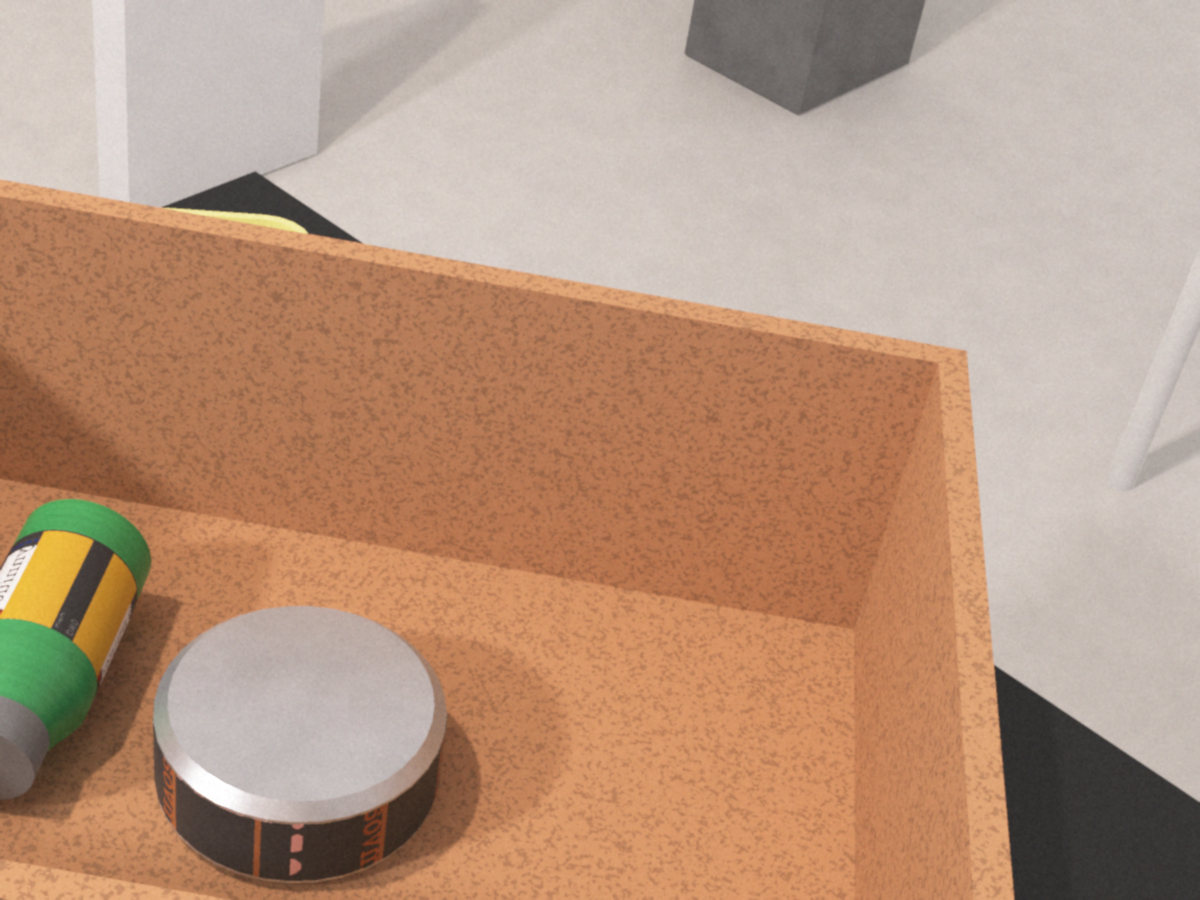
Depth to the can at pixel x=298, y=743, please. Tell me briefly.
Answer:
That's 52.6 cm.
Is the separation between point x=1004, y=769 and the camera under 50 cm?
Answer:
No.
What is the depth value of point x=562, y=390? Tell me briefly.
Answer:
Roughly 59.6 cm from the viewpoint.
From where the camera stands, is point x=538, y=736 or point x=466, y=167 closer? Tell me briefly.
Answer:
Point x=538, y=736 is in front.
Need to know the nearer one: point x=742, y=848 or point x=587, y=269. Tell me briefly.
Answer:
Point x=742, y=848 is closer.
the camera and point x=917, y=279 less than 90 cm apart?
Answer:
No.
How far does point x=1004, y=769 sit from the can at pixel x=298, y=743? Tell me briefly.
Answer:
That's roughly 23.5 cm.
